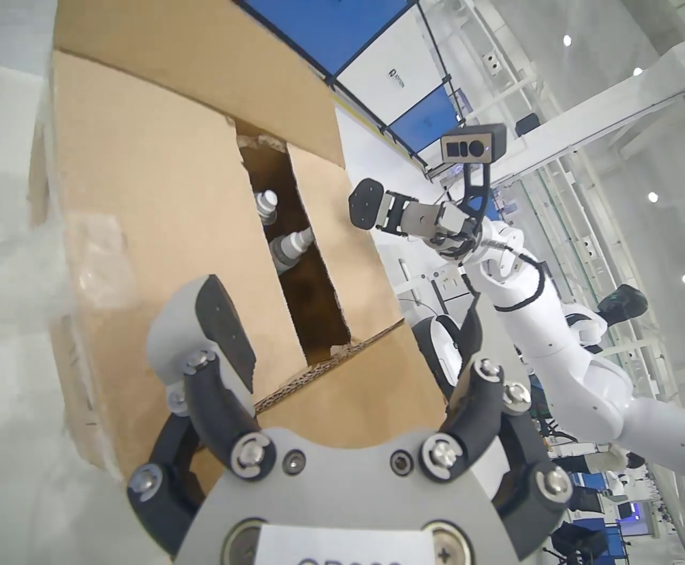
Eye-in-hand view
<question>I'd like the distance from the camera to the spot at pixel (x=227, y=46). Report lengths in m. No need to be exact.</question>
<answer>0.2 m.</answer>
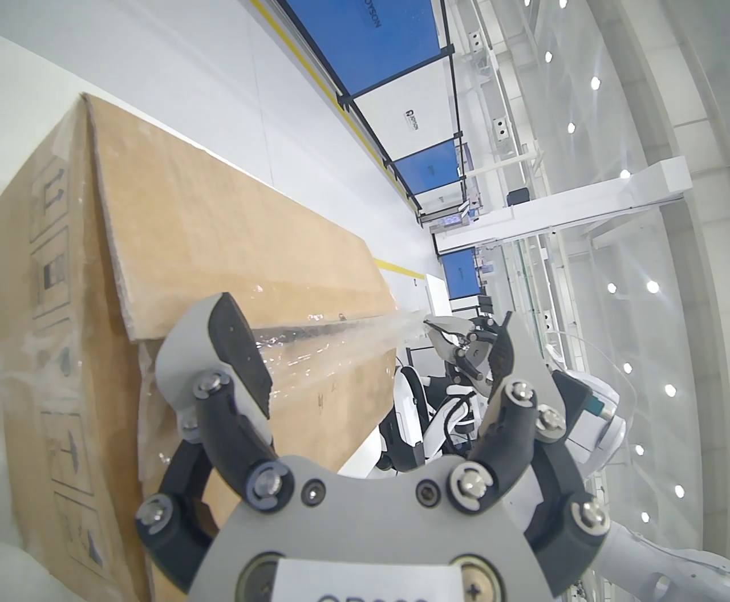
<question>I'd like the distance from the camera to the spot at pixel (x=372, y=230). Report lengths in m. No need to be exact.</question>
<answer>3.1 m.</answer>
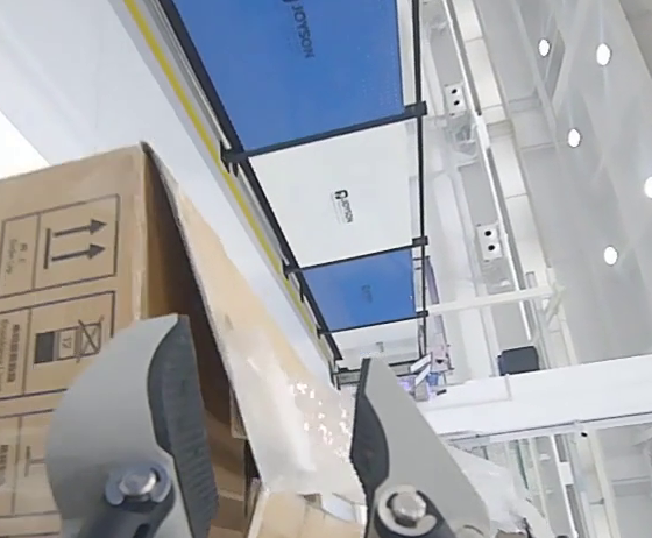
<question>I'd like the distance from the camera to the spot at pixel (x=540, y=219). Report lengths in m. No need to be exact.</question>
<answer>8.8 m.</answer>
